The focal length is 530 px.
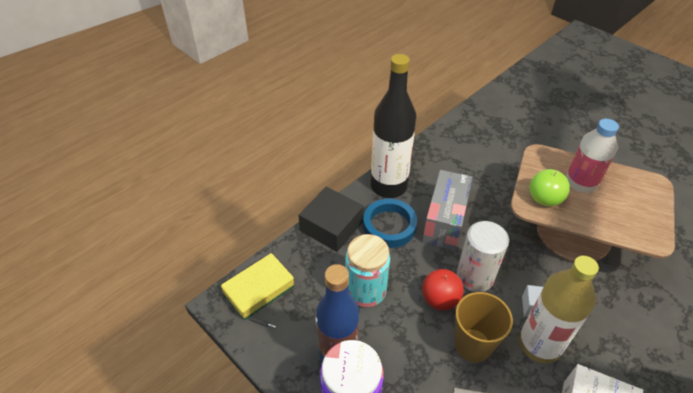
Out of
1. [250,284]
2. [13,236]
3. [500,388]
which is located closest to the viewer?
[500,388]

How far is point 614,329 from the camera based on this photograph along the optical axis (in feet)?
2.895

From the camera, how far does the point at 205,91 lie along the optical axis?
8.395 feet

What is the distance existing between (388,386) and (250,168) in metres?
1.526

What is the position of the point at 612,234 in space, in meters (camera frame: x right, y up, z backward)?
(0.435, -0.062, -0.874)

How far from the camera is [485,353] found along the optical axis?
80.9 centimetres

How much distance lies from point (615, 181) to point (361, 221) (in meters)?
0.463

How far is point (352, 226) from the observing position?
99.3 cm

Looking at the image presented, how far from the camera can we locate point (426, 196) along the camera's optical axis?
107.9 cm

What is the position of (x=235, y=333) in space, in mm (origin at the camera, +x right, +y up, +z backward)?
(-182, -224, -877)

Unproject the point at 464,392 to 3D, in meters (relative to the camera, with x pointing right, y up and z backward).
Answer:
(0.178, -0.297, -0.810)

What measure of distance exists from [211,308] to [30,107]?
2084 mm

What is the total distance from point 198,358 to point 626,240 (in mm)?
1289

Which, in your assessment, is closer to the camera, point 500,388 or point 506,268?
point 500,388

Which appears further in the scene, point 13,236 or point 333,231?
point 13,236

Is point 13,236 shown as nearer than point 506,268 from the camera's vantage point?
No

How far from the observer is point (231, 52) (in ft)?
9.132

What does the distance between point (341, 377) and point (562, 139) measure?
789 mm

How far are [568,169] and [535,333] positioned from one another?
327 millimetres

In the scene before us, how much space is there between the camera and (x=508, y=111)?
49.50 inches

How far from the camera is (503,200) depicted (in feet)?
3.515

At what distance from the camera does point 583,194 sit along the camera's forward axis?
932mm

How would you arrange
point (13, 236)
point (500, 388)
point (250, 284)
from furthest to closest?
point (13, 236)
point (250, 284)
point (500, 388)
